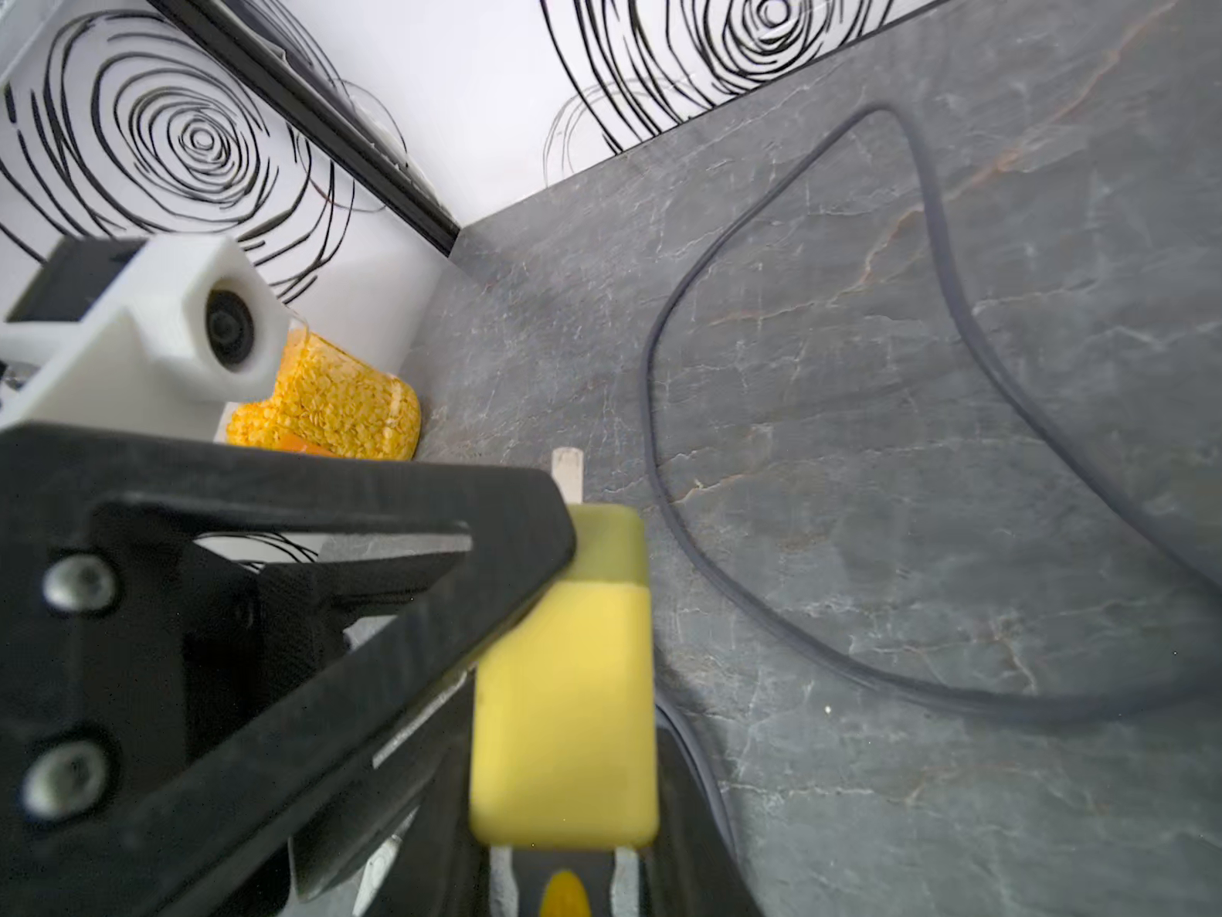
Width-wise, the yellow charger near (x=565, y=789) comes in at 25 millimeters.
